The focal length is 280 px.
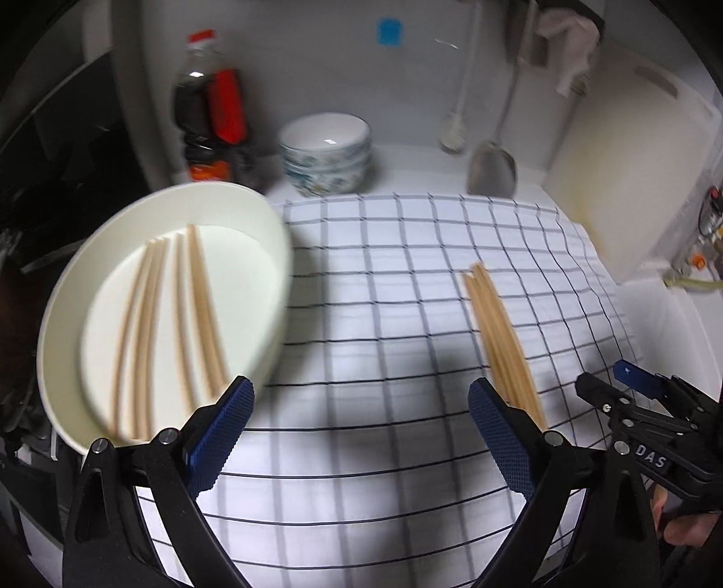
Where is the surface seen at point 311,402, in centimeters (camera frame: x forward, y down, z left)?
(21.3, 8.1, 4.1)

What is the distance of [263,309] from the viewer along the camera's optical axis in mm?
233

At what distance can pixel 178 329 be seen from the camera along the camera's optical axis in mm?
215

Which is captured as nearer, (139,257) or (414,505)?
(414,505)

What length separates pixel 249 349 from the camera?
211 mm

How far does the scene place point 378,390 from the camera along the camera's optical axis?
0.22 metres

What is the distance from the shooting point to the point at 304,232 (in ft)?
1.03

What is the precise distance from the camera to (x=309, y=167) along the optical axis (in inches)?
11.70

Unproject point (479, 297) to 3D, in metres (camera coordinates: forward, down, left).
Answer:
(0.283, -0.006, -0.129)

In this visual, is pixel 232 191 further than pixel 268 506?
Yes

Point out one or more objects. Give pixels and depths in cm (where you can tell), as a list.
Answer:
- metal spatula [493, 168]: 34.4 cm
- pale cutting board [633, 158]
- white bowl [258, 253]: 26.9 cm
- dark sauce bottle [209, 108]: 22.6 cm

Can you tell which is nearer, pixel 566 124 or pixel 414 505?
pixel 414 505

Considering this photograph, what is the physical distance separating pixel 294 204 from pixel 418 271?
17.7 centimetres

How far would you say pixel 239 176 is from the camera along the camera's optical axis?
305 mm

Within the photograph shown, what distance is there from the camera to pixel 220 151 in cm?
26.7

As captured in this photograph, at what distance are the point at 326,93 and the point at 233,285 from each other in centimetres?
30.0

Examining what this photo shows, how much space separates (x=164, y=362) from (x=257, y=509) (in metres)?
0.15

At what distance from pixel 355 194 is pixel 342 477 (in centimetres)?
32.3
